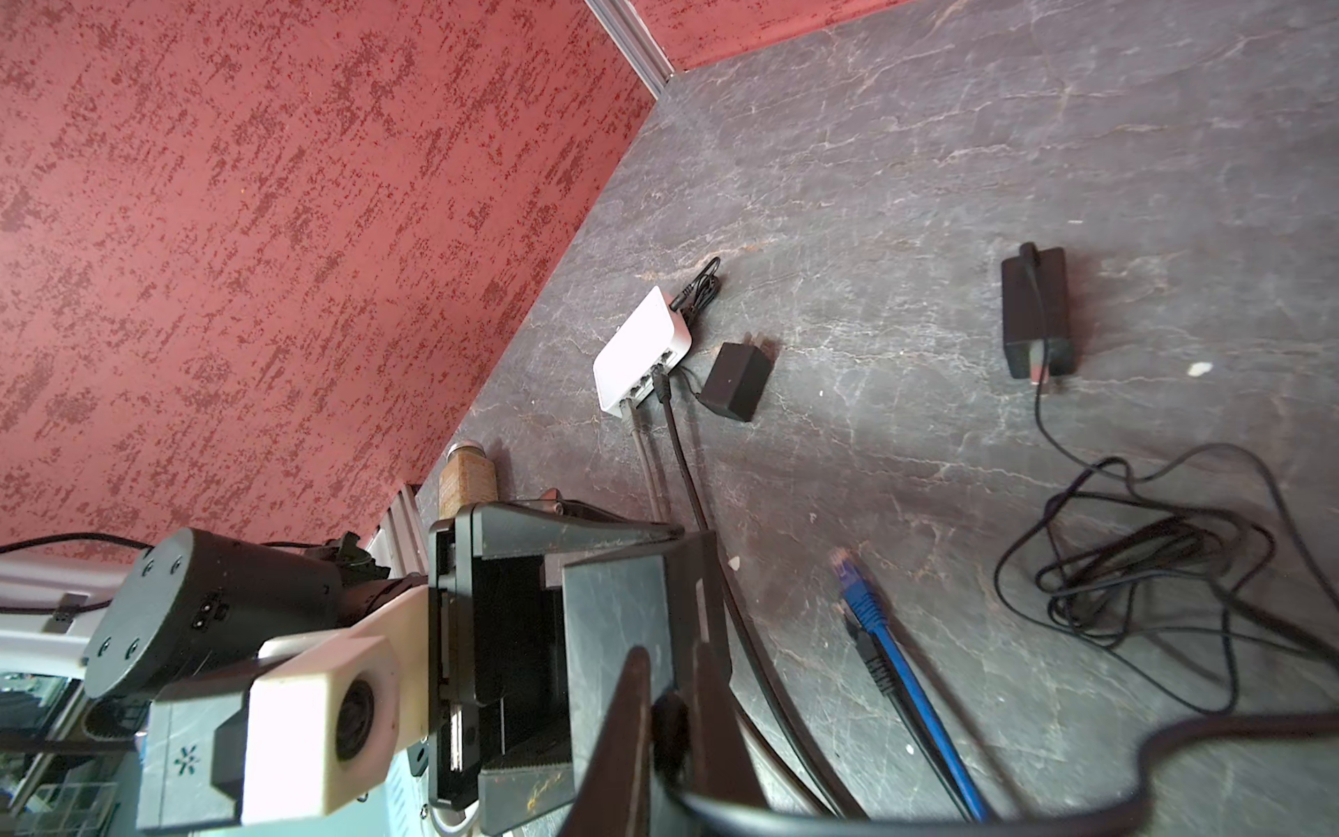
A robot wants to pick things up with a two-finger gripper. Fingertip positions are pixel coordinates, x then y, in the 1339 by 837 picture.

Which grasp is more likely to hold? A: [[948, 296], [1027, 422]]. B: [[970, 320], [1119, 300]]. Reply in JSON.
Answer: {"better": "B", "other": "slips"}

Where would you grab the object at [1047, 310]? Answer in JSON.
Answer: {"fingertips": [[984, 331], [1101, 316]]}

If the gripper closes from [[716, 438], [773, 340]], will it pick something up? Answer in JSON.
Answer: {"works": true}

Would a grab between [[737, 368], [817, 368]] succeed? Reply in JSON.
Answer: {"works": false, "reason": "finger_hits_object"}

